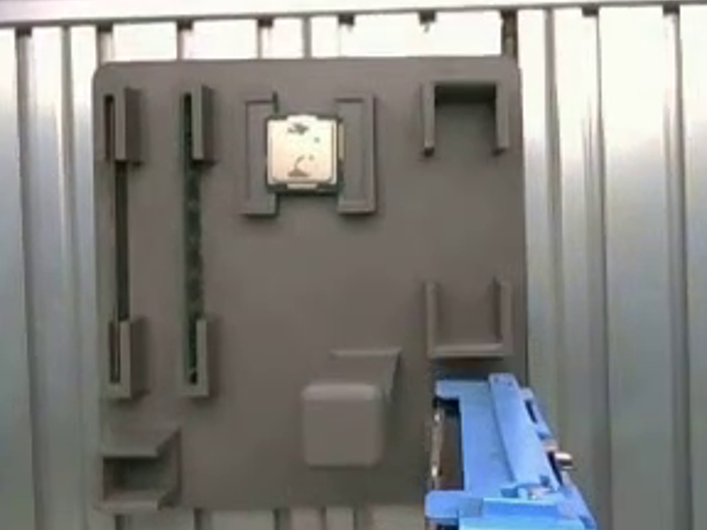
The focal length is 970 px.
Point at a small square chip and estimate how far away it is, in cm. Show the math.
Pixel: (303, 148)
Edge pixels: (301, 116), (301, 190)
Size in pixels = 190 - 116 = 74 px
Actual size ≈ 3.5 cm
Depth = focal length × actual size / size in pixels = 970 × 3.5 / 74 = 45.9 cm
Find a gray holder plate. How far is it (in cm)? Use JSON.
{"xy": [310, 293], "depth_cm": 47.0}
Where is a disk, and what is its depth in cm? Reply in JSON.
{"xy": [492, 450], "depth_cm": 18.6}
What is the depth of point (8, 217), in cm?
47.9
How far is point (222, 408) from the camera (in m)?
0.47
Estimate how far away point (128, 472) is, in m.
0.45
